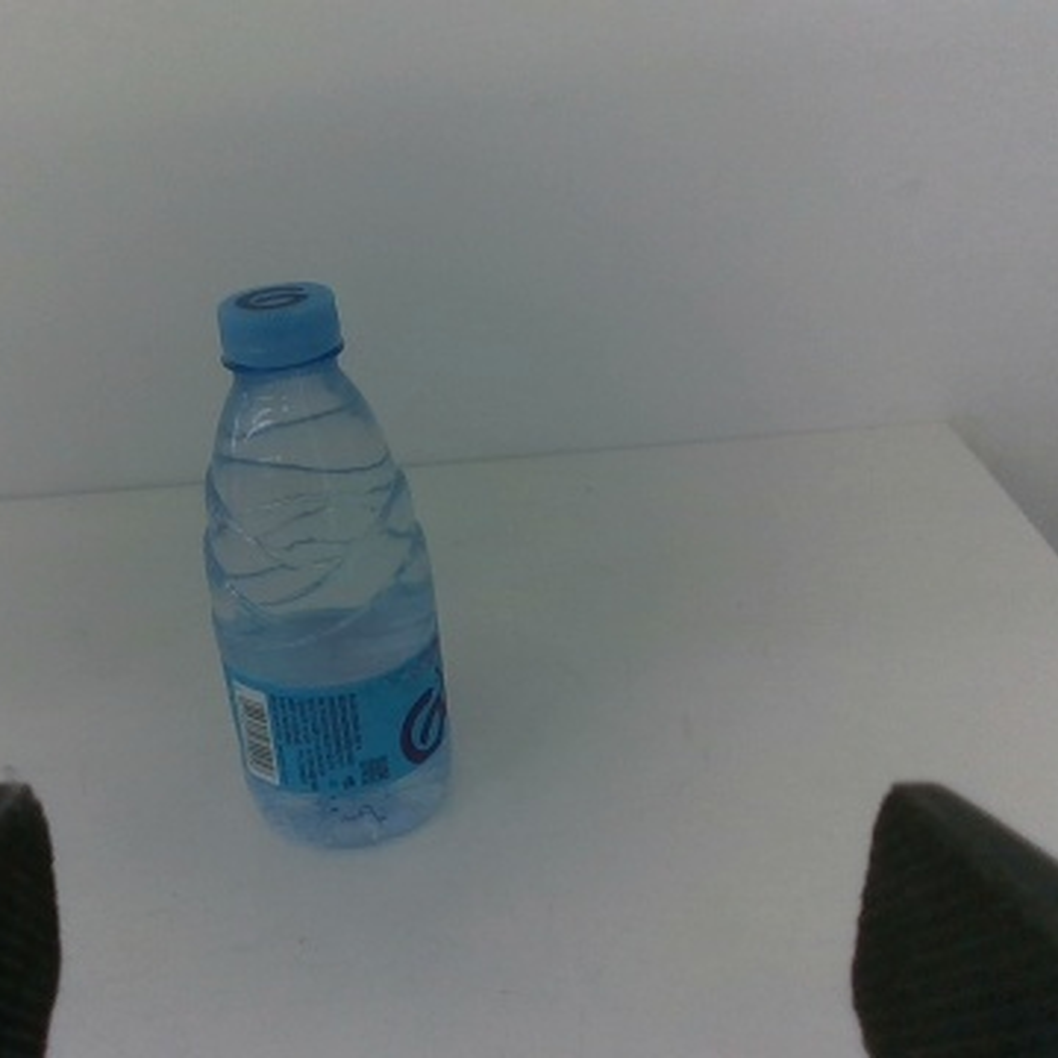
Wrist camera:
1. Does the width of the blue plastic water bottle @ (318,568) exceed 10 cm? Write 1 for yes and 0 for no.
0
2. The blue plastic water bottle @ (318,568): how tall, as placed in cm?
It's 15.8 cm tall.
